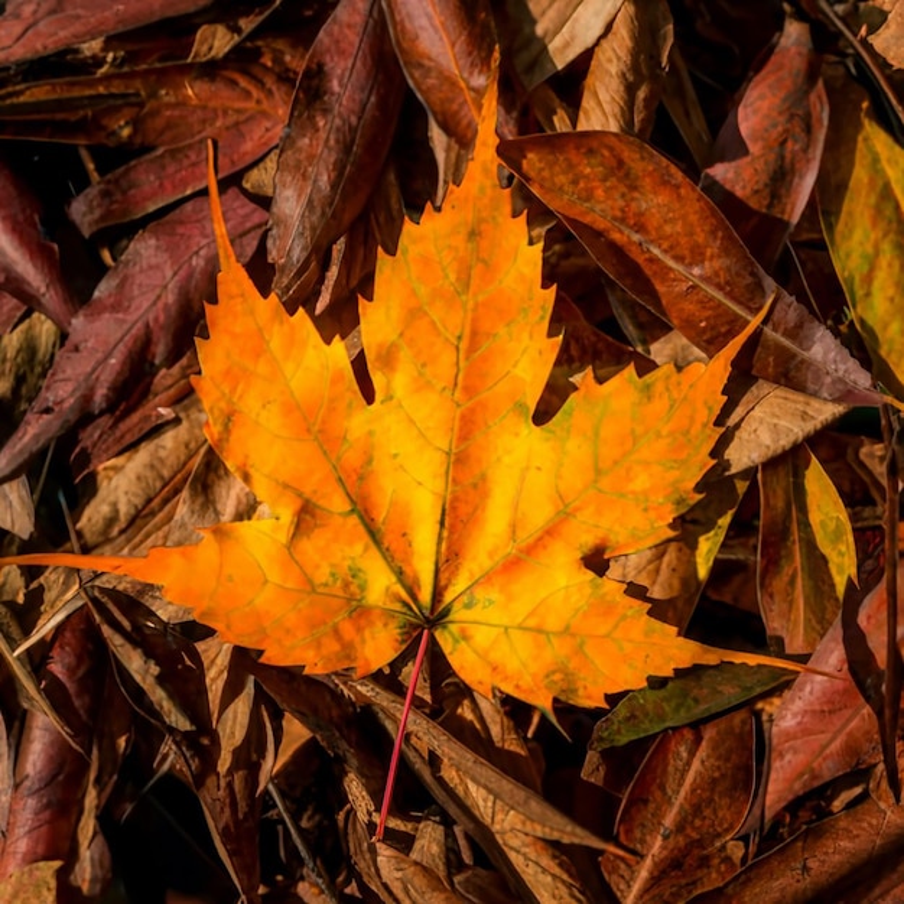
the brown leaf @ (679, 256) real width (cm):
1.9
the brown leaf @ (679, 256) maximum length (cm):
6.8
